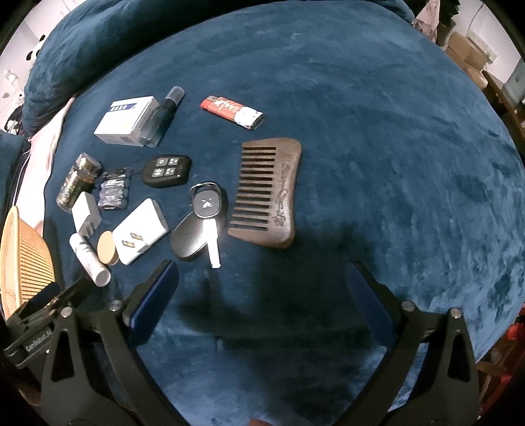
Query: Nudge the black remote near (167,170) a little leftward in the picture: are the wooden comb near (272,193) and the black remote near (167,170) then further apart or closer together?
A. closer together
B. further apart
Result: B
Query: Printed on a clear overhead transparency and flipped over, which side of the wooden comb near (272,193) would the black remote near (167,170) show up on, right or left?
A. left
B. right
Result: B
